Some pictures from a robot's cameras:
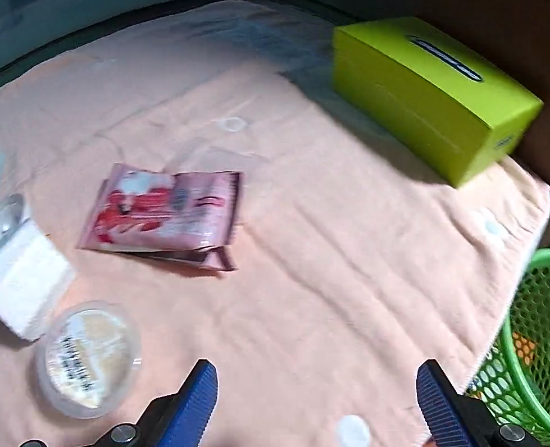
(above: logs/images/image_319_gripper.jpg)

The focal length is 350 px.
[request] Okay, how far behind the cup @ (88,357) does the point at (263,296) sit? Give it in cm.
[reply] 6.4 cm.
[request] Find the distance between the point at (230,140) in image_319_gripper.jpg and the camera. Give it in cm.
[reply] 32.9 cm.
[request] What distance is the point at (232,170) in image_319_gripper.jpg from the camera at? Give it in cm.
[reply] 26.5 cm.
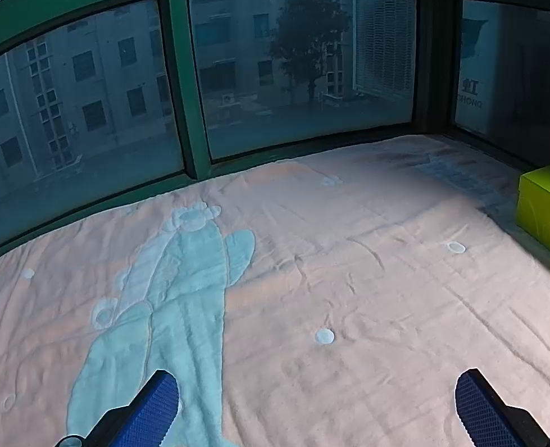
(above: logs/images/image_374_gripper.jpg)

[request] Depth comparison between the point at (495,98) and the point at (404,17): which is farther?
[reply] The point at (495,98).
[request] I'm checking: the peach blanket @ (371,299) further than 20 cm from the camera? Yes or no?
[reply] Yes.
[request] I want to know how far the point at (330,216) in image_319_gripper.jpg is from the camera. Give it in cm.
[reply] 27.5 cm.
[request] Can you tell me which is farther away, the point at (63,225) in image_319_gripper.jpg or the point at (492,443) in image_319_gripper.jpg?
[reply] The point at (63,225) in image_319_gripper.jpg.
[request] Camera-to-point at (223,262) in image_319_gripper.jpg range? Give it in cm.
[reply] 22.8 cm.
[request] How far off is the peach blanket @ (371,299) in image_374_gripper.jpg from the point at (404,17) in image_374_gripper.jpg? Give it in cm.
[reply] 74.0 cm.
